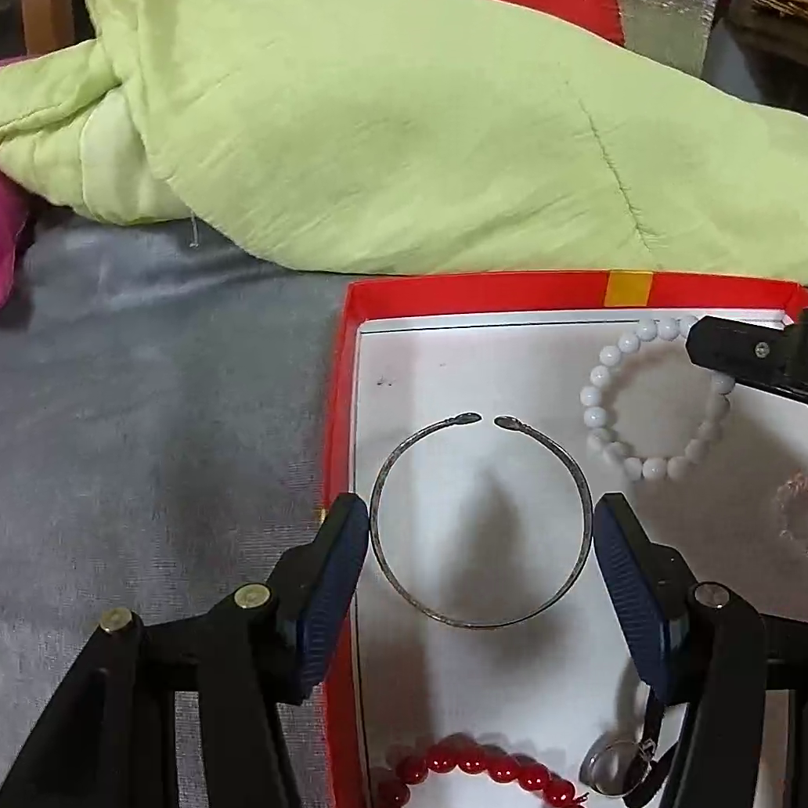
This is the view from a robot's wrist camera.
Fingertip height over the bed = 1.5 inches
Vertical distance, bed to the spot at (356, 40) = 5.3 inches
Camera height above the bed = 6.1 inches
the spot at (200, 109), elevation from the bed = 4.5 inches
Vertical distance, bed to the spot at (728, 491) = 0.0 inches
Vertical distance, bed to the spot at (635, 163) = 2.6 inches
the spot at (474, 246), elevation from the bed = 0.7 inches
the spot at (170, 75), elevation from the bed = 5.4 inches
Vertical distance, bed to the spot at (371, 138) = 3.2 inches
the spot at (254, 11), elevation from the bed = 6.4 inches
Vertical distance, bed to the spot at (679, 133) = 3.3 inches
